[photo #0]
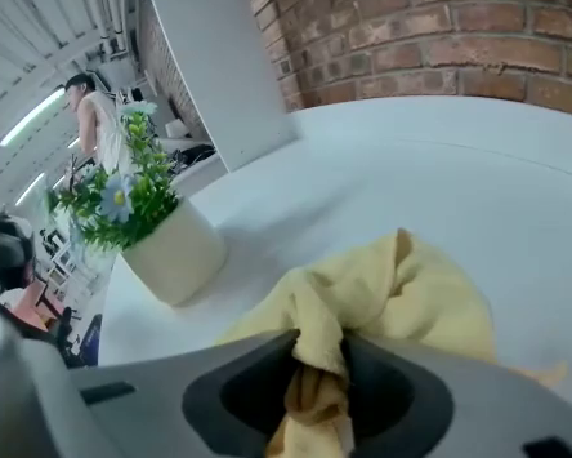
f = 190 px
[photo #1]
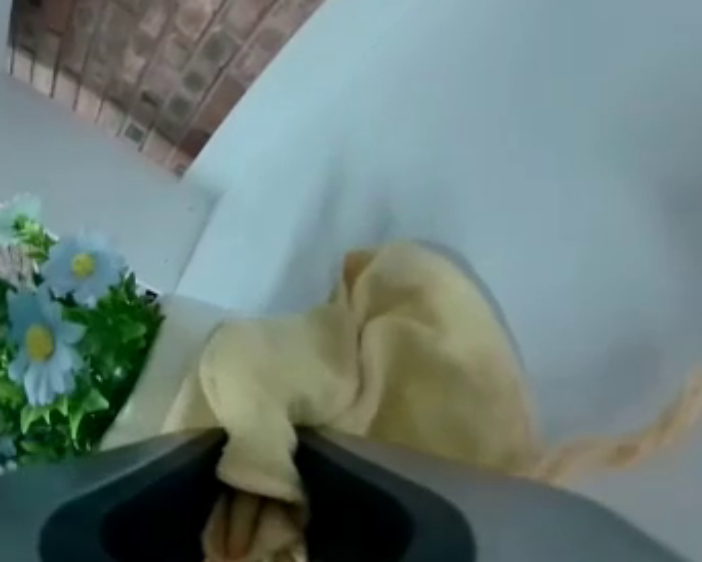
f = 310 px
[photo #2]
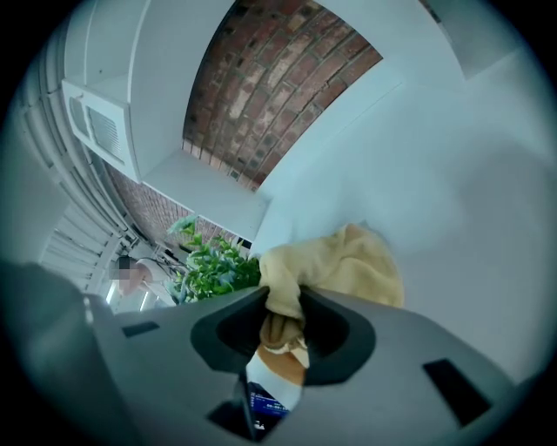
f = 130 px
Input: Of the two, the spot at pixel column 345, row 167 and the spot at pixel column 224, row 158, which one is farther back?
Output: the spot at pixel column 224, row 158
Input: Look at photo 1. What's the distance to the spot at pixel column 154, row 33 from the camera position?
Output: 35.5cm
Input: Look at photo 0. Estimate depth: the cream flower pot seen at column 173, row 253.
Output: 18.1cm
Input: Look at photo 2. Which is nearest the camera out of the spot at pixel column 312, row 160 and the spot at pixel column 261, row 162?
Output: the spot at pixel column 312, row 160
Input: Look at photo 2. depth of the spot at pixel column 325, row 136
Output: 36.9cm
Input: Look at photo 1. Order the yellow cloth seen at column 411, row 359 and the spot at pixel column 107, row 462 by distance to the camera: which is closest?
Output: the spot at pixel column 107, row 462
